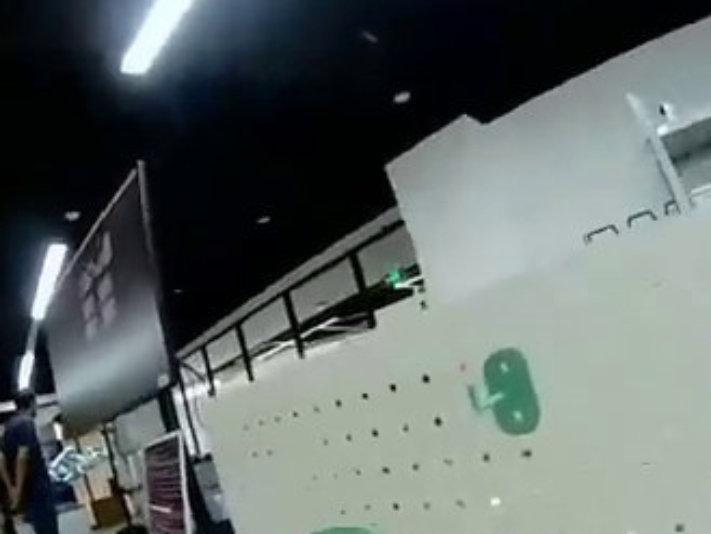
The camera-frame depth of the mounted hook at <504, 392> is 22 cm.
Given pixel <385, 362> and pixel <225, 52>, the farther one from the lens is pixel <225, 52>.
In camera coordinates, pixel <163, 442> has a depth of 78 cm.
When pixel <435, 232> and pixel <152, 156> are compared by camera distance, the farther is pixel <435, 232>.
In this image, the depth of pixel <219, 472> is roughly 43 cm.
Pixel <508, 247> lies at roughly 271 cm from the camera.
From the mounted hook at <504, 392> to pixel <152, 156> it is 284 cm.
